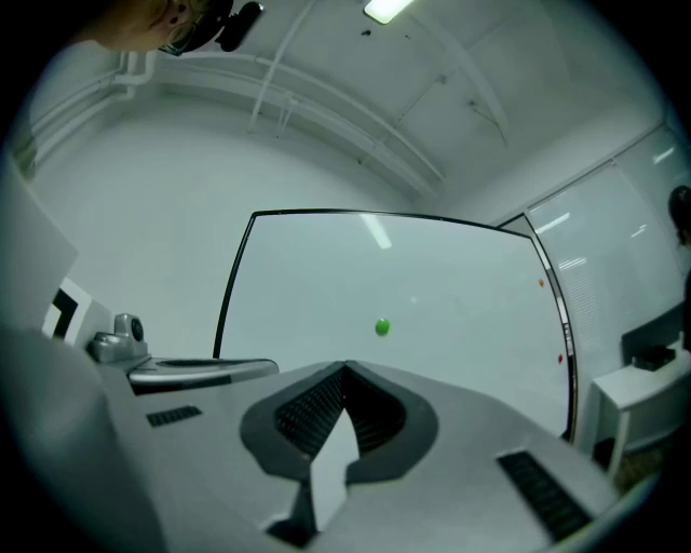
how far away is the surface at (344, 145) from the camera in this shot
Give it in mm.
1702
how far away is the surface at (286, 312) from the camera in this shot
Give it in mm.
354
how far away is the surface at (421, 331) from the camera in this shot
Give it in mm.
350
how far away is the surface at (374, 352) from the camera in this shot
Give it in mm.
327
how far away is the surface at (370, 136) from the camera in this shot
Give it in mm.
1515
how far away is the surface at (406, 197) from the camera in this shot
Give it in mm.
2445
